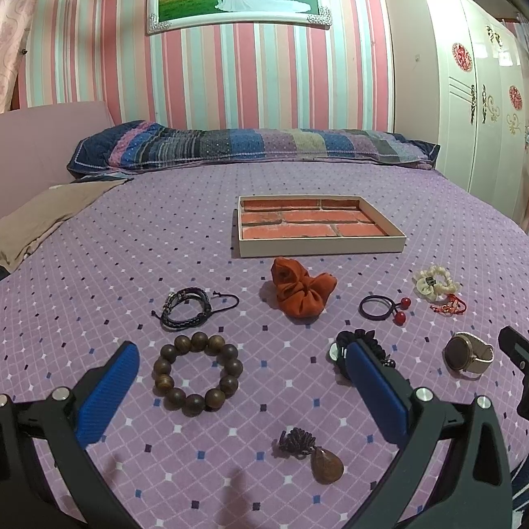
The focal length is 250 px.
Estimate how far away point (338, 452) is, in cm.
17.0
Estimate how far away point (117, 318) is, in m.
0.32
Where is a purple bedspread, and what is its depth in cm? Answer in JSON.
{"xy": [155, 459], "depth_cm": 17.1}
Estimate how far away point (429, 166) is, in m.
1.15
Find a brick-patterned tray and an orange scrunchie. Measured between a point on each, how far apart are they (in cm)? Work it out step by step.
Brick-patterned tray: pixel (275, 225), depth: about 54.3 cm
Orange scrunchie: pixel (302, 296), depth: about 30.7 cm
Difference in the image plane: about 12.9 cm
Depth difference = 54.3 - 30.7 = 23.6 cm
Total distance = sqrt(difference in the image plane^2 + depth difference^2) = sqrt(12.9^2 + 23.6^2) = 26.9 cm
